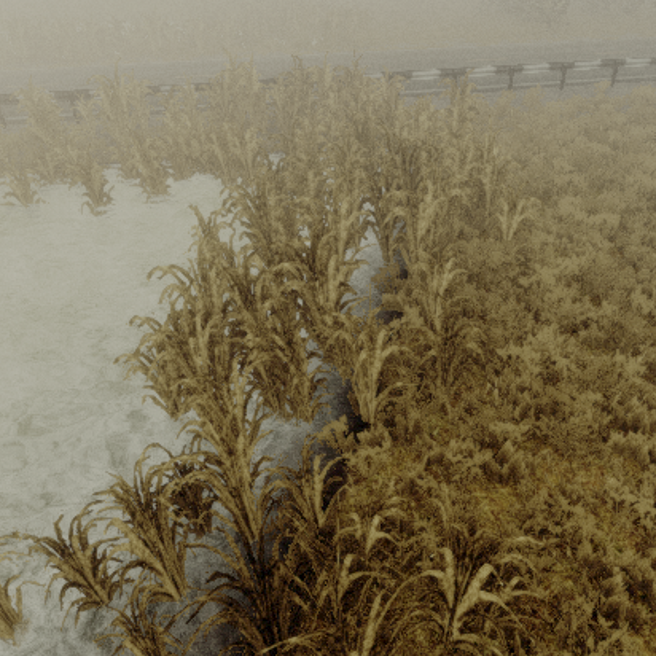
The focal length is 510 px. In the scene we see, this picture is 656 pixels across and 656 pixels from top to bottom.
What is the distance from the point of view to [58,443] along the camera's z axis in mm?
6813

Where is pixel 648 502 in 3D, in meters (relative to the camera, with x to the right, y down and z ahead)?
(3.13, 1.66, 5.09)

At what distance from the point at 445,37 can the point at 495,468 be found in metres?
26.4

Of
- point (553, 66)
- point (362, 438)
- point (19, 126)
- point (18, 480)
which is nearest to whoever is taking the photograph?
point (362, 438)

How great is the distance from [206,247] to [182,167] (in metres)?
5.01

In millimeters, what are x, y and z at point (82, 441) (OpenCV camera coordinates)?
(-3057, 1367, 6780)

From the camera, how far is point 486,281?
819cm

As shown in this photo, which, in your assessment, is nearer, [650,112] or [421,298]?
[421,298]

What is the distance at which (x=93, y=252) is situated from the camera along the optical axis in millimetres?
10822

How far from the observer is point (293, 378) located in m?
5.68

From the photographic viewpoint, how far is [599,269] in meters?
7.80

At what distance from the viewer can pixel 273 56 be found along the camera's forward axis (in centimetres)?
2162

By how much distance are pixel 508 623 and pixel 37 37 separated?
90.9 feet

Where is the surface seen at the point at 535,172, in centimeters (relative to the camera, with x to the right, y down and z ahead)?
(453, -339, 1053)

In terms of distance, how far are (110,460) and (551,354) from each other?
562 cm

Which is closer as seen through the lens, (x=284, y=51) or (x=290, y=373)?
(x=290, y=373)

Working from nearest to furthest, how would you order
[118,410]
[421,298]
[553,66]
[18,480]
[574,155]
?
[18,480] < [118,410] < [421,298] < [574,155] < [553,66]

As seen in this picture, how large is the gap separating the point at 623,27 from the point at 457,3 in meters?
12.6

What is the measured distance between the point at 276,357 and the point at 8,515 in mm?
3386

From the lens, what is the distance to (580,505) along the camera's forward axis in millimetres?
4971

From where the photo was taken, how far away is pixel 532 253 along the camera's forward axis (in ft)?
28.3

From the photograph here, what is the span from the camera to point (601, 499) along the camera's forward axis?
18.0ft
